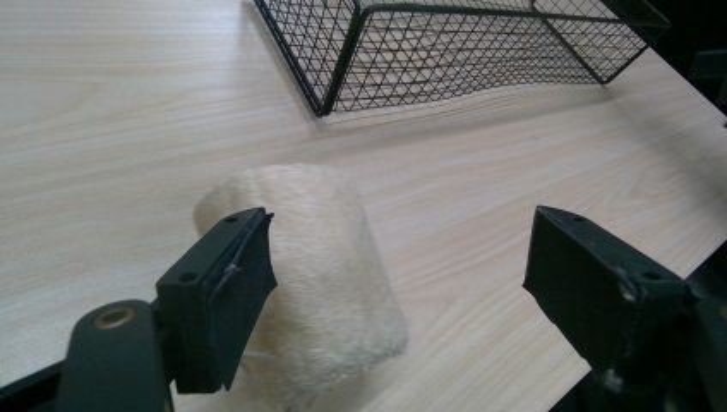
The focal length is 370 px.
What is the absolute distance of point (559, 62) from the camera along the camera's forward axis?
0.408 m

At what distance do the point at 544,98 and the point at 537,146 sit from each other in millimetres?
76

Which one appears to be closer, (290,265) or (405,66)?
(290,265)

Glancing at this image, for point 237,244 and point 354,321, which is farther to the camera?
point 354,321

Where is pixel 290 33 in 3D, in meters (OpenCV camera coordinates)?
(-0.054, -0.128, 0.275)

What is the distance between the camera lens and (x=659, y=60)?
52.4cm

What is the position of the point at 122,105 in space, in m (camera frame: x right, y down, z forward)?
(-0.129, -0.054, 0.197)

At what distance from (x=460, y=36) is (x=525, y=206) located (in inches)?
7.50

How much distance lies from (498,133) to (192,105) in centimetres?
22.5

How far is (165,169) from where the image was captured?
0.187 metres

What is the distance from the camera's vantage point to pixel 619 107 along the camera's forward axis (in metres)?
0.403

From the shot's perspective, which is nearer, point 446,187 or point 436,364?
point 436,364

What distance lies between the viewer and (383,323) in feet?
0.398

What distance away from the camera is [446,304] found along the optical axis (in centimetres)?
20.2

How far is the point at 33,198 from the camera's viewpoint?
160mm

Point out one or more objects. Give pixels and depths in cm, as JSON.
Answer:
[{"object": "cream plush roll", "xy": [321, 284], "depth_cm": 12.1}]

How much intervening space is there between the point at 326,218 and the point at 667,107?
0.514m

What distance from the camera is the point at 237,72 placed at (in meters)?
0.237
